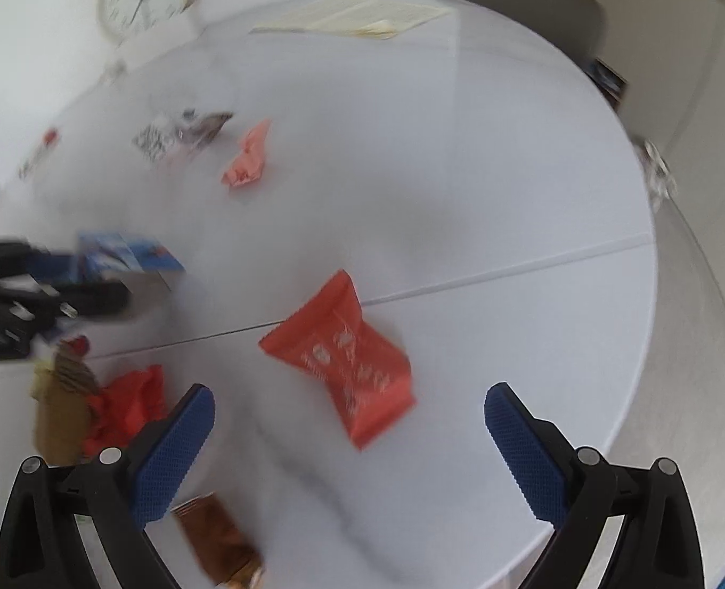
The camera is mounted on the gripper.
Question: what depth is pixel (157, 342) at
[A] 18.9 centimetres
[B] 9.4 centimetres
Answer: [A] 18.9 centimetres

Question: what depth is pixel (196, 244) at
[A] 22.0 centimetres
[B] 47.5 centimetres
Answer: [A] 22.0 centimetres

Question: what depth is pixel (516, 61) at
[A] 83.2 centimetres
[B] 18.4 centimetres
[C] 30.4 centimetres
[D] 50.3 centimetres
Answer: [C] 30.4 centimetres

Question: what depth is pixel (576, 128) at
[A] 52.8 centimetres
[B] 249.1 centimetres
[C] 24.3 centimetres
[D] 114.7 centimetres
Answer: [C] 24.3 centimetres

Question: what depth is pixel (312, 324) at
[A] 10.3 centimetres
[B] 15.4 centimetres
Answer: [B] 15.4 centimetres

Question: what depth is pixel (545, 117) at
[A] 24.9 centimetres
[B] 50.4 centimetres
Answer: [A] 24.9 centimetres

